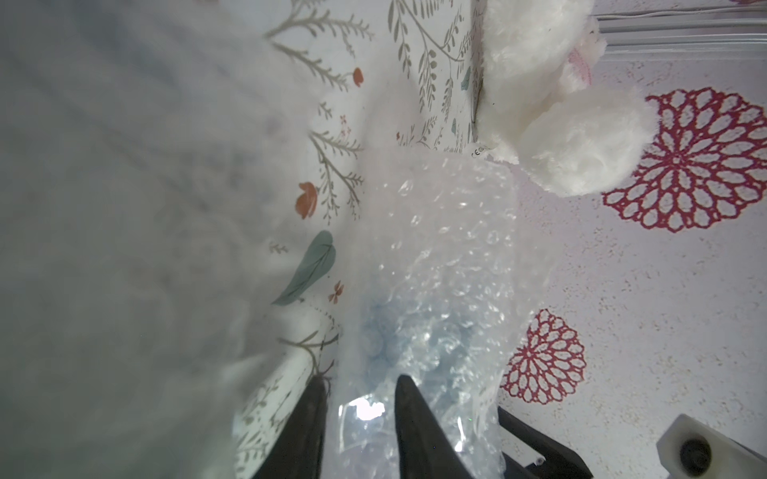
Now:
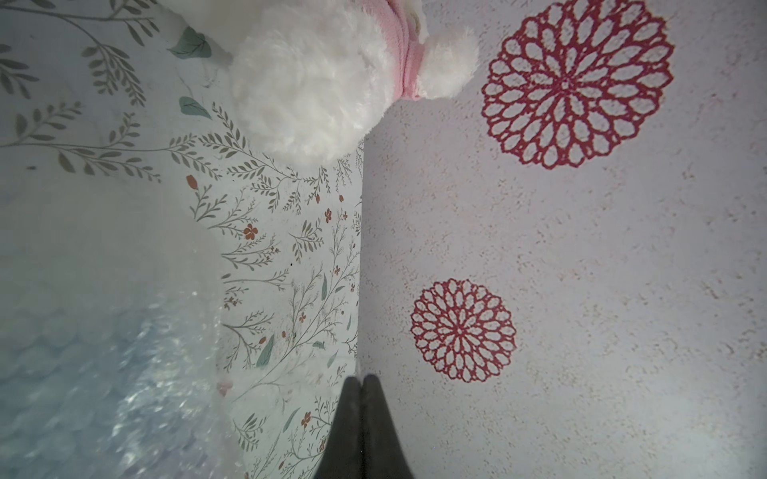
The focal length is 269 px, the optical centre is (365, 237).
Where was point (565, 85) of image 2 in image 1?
[676, 160]
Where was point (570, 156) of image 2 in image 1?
[669, 222]
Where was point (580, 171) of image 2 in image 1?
[677, 237]
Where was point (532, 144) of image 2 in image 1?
[635, 203]
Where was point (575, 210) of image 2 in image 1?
[665, 269]
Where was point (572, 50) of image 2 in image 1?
[688, 132]
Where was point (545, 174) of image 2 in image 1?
[642, 232]
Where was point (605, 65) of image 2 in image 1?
[718, 152]
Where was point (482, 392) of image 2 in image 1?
[540, 414]
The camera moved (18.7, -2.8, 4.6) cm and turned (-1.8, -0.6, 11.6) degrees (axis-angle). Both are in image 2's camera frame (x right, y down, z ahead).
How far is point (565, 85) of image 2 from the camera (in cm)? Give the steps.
Same point in image 1: (676, 160)
Lens distortion: small, but non-square pixels can throw off triangulation
Depth by eye ~ 36.4 cm
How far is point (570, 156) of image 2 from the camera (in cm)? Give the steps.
Same point in image 1: (669, 222)
Lens distortion: small
With the camera's turn undone = (669, 222) rotated by (1.8, 0.6, -11.6) degrees = (667, 151)
Parallax in x = 667 - 570 = 97 px
Pixels from centre = 667 - 365 = 302 px
Depth = (focal length * move right - pixels from centre * move ahead) / parallax = (269 * 18.7 - 302 * 4.6) / 97 = (5030.3 - 1389.2) / 97 = 3641.1 / 97 = 37.5 cm
